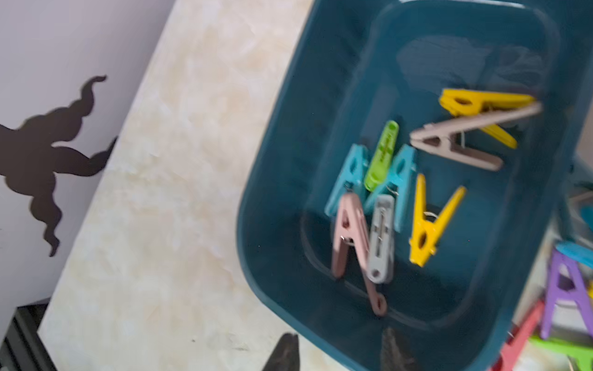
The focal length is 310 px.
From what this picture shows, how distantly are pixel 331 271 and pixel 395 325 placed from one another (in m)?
0.058

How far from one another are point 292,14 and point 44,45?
290mm

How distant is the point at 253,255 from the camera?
0.213m

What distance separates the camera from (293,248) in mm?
244

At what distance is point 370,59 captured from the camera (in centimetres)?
24.5

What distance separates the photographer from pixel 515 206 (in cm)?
16.8

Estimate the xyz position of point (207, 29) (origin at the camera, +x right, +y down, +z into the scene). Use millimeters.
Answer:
(-99, -168, 376)

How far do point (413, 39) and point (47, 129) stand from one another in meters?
0.439

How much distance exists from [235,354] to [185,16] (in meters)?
0.362

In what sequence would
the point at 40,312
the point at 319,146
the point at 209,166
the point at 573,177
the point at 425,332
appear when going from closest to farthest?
the point at 573,177 → the point at 425,332 → the point at 319,146 → the point at 209,166 → the point at 40,312

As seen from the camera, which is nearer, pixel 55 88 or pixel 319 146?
pixel 319 146

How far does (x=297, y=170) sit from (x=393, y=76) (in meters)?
0.101

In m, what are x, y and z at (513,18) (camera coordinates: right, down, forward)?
(0.147, -0.105, 0.189)

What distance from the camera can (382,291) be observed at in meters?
0.215

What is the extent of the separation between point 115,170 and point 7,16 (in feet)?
0.570

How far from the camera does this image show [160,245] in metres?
0.359

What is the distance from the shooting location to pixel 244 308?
28.5 centimetres

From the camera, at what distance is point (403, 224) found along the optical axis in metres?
0.211

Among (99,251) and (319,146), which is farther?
(99,251)

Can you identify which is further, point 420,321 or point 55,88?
point 55,88

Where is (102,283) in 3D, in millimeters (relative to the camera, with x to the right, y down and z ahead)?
(-220, 105, 405)

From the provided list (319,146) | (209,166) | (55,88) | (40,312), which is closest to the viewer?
(319,146)

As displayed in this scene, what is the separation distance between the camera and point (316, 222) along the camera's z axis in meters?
0.252
